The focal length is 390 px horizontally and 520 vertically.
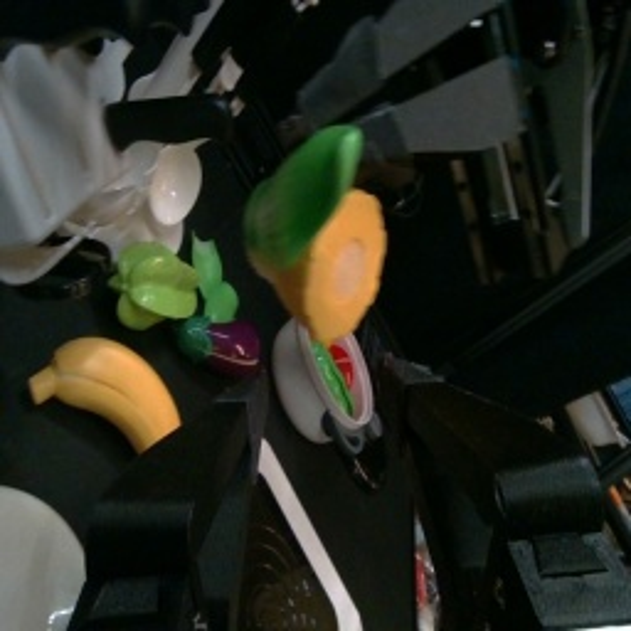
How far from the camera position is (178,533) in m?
0.069

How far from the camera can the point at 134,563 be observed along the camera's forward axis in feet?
0.225

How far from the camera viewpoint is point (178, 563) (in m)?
0.069

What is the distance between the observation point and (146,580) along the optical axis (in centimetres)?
6.9

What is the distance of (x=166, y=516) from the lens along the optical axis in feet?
0.230

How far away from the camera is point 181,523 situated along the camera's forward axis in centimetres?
6.9

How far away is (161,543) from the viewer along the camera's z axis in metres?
0.069

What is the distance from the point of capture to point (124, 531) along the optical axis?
0.227 feet

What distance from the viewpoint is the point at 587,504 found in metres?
0.072
